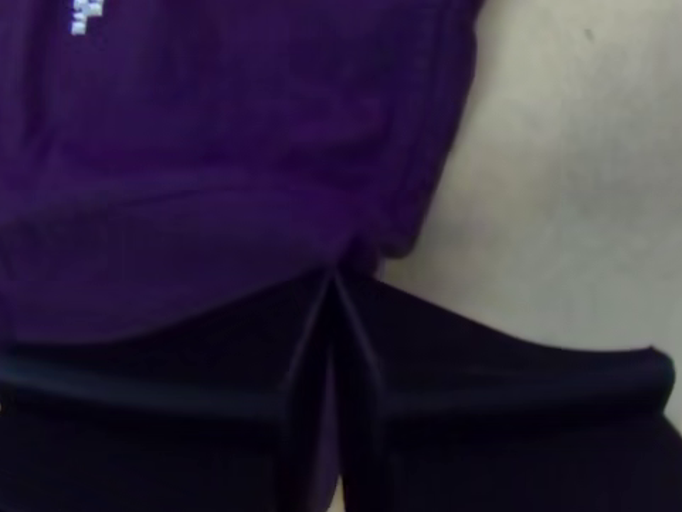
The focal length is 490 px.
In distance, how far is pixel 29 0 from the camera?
0.500 feet

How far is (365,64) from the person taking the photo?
13.6cm

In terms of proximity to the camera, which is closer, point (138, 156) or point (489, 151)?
point (489, 151)

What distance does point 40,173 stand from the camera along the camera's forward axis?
0.569 ft

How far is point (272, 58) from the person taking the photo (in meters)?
0.14

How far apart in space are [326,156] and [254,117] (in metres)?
0.03

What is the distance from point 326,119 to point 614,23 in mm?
95

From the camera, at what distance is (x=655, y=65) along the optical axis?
11.8 cm

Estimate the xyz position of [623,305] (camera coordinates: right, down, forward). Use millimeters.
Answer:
(94, 21, 145)

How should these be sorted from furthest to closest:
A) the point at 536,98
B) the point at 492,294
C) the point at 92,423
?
the point at 492,294 > the point at 536,98 > the point at 92,423

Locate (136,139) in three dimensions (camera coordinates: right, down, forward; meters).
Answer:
(-0.073, -0.039, 0.159)

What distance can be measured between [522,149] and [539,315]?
0.182 ft

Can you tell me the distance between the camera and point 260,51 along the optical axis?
142 mm

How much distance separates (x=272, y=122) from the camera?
0.479 feet

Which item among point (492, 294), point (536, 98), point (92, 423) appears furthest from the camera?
point (492, 294)

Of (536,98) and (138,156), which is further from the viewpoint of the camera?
(138,156)

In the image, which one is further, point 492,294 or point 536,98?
point 492,294

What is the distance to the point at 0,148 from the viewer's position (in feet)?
0.59

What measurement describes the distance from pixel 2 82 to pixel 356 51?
0.528 ft

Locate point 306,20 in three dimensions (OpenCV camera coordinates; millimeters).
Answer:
(-10, -71, 136)

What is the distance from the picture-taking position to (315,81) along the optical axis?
0.462ft

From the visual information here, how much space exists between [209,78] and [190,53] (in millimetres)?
11

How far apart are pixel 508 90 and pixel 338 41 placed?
5.4cm
